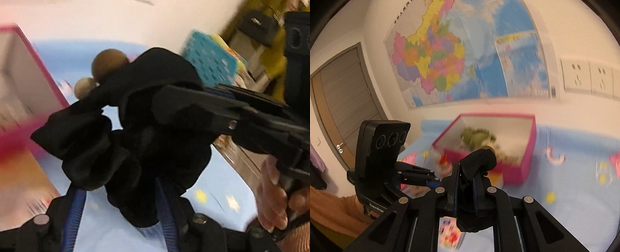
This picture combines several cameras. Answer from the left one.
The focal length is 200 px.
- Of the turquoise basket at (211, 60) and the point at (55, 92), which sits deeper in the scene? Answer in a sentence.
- When the turquoise basket at (211, 60) and the point at (55, 92) are compared by camera distance, the farther is the turquoise basket at (211, 60).
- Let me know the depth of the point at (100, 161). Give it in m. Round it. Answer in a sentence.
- The point at (100, 161) has a depth from the camera of 0.12 metres.
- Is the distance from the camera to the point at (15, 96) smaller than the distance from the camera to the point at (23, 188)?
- No.
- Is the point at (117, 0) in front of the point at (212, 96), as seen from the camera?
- No.
